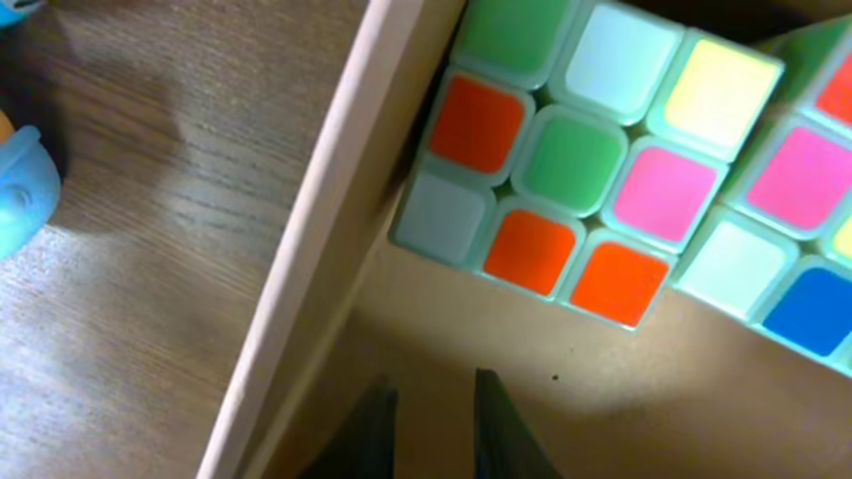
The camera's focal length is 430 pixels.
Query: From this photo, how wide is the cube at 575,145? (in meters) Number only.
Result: 0.018
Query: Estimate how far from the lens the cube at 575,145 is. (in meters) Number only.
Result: 0.081
